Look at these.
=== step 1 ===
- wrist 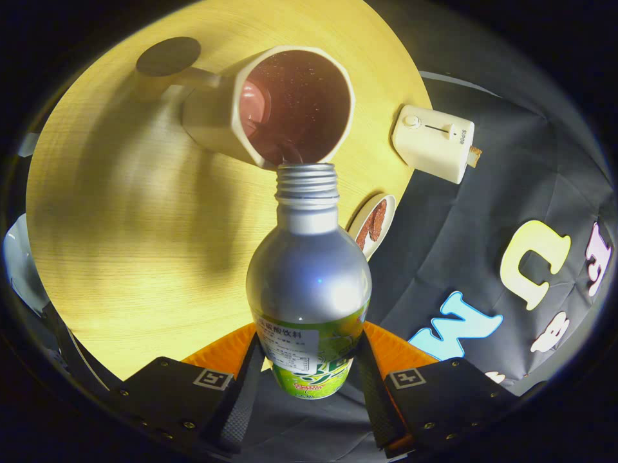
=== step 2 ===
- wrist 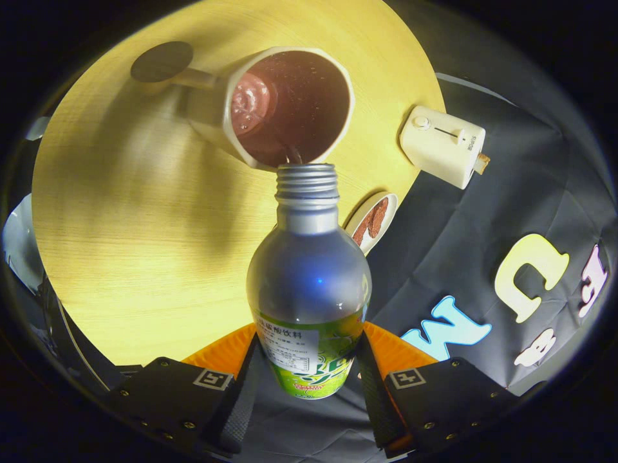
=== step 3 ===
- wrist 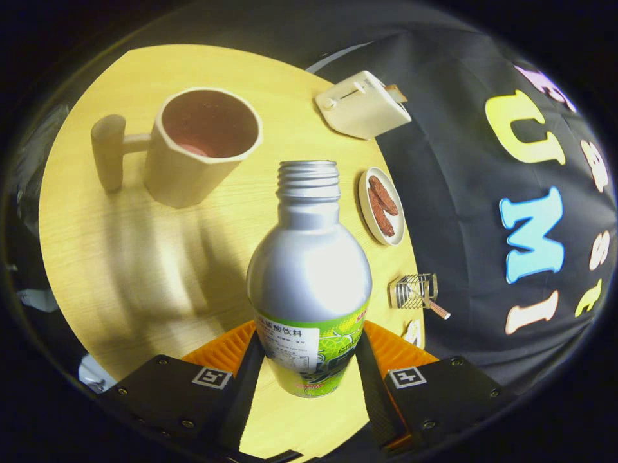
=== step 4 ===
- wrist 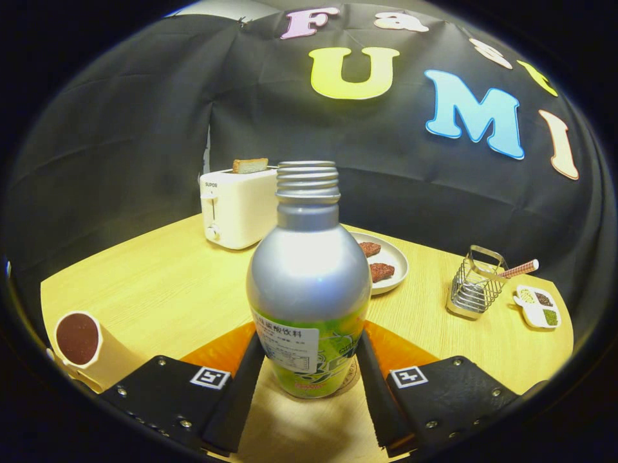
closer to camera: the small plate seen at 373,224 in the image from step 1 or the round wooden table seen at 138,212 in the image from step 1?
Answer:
the round wooden table
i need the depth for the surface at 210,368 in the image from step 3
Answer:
6.7 cm
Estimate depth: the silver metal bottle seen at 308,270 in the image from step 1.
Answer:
8.2 cm
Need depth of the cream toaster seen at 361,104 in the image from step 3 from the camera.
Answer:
35.9 cm
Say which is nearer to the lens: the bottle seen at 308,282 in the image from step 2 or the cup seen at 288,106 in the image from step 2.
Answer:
the bottle
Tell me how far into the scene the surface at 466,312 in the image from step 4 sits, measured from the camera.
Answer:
22.9 cm
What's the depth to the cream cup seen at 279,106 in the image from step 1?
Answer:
15.4 cm
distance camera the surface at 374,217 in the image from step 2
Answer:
46.8 cm
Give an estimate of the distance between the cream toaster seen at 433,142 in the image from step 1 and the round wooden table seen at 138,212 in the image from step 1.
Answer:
48.0 cm
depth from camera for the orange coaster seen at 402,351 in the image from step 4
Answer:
9.0 cm
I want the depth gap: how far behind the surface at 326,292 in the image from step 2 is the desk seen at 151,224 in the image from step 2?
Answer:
9.0 cm
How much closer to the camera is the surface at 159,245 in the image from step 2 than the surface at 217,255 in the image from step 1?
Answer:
4.6 cm
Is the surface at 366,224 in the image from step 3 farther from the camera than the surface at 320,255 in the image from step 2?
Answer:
yes
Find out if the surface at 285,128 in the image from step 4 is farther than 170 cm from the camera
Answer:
no
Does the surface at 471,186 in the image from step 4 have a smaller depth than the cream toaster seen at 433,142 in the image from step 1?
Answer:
no
